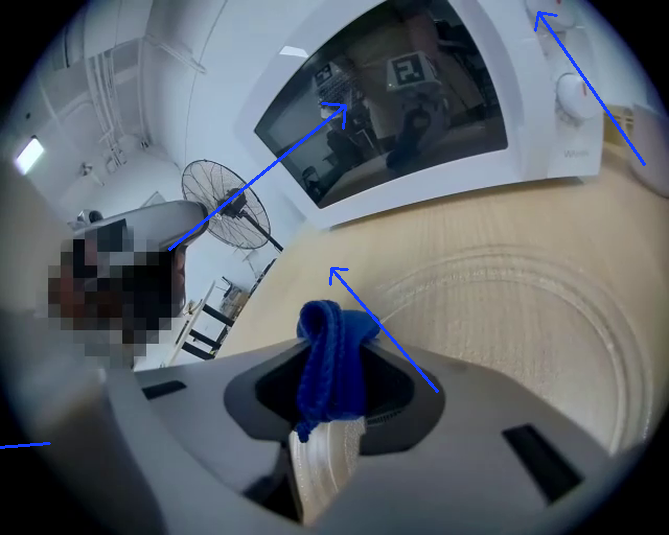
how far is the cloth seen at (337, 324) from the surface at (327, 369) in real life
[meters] 0.029 metres
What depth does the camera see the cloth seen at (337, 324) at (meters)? 0.100 metres
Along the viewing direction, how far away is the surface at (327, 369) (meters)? 0.081 metres
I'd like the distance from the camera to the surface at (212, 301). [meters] 2.085 metres
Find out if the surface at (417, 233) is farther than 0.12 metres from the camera yep
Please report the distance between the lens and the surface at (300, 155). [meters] 0.197 metres
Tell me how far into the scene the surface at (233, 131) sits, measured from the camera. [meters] 0.183 metres
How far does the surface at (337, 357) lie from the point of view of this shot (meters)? 0.087 metres
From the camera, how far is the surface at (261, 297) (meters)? 0.318 metres
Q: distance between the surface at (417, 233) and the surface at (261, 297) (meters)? 0.314 metres
